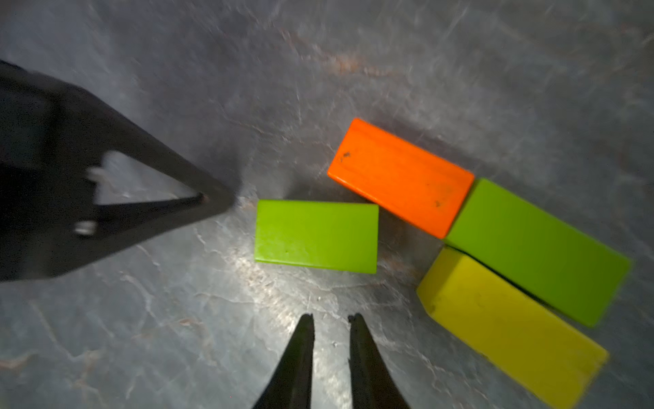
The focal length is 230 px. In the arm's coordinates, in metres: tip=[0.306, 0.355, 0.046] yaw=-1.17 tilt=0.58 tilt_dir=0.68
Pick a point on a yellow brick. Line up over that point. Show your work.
Yellow brick: at (553, 360)
Going straight down, the gripper lands at: (339, 301)
Gap right in the picture: about 0.085 m
Gap up in the picture: about -0.005 m
Picture right, in the arm's axes = (cos(yaw), sin(yaw)) = (cos(-1.17), sin(-1.17)) = (0.390, -0.921)
Picture up, in the arm's axes = (-sin(yaw), cos(yaw)) = (0.921, 0.390)
Move = gap right * picture right + gap up * picture up = 0.085 * (0.390, -0.921) + (-0.005) * (0.921, 0.390) = (0.029, -0.080) m
Goal = tip + move = (0.306, 0.355) + (0.029, -0.080) = (0.335, 0.275) m
Length of the move = sqrt(0.029^2 + (-0.080)^2) = 0.085 m
Lined up before the move (within 0.02 m)? 0.085 >= 0.02, so no
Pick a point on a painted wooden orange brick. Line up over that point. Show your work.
Painted wooden orange brick: at (412, 182)
Going straight down, the gripper lands at: (339, 301)
Gap right in the picture: about 0.035 m
Gap up in the picture: about 0.058 m
Picture right, in the arm's axes = (cos(yaw), sin(yaw)) = (cos(-1.17), sin(-1.17)) = (0.390, -0.921)
Picture up, in the arm's axes = (-sin(yaw), cos(yaw)) = (0.921, 0.390)
Move = gap right * picture right + gap up * picture up = 0.035 * (0.390, -0.921) + 0.058 * (0.921, 0.390) = (0.067, -0.010) m
Goal = tip + move = (0.306, 0.355) + (0.067, -0.010) = (0.373, 0.345) m
Length of the move = sqrt(0.067^2 + (-0.010)^2) = 0.068 m
Lined up before the move (within 0.02 m)? 0.068 >= 0.02, so no
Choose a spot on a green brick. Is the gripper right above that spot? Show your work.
Green brick: at (562, 266)
Going straight down, the gripper lands at: (339, 301)
Gap right in the picture: about 0.090 m
Gap up in the picture: about 0.027 m
Picture right, in the arm's axes = (cos(yaw), sin(yaw)) = (cos(-1.17), sin(-1.17)) = (0.390, -0.921)
Picture up, in the arm's axes = (-sin(yaw), cos(yaw)) = (0.921, 0.390)
Move = gap right * picture right + gap up * picture up = 0.090 * (0.390, -0.921) + 0.027 * (0.921, 0.390) = (0.060, -0.072) m
Goal = tip + move = (0.306, 0.355) + (0.060, -0.072) = (0.366, 0.283) m
Length of the move = sqrt(0.060^2 + (-0.072)^2) = 0.094 m
Lined up (within 0.02 m)? 0.094 >= 0.02, so no
